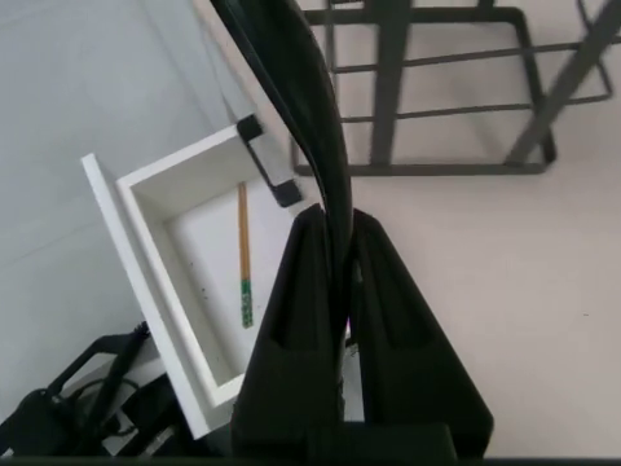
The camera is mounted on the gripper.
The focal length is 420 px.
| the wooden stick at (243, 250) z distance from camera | 67.5 cm. |
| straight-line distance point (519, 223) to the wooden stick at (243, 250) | 49.0 cm. |
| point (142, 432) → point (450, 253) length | 73.2 cm. |
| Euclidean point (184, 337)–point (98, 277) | 67.1 cm. |
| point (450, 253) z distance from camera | 23.6 cm. |
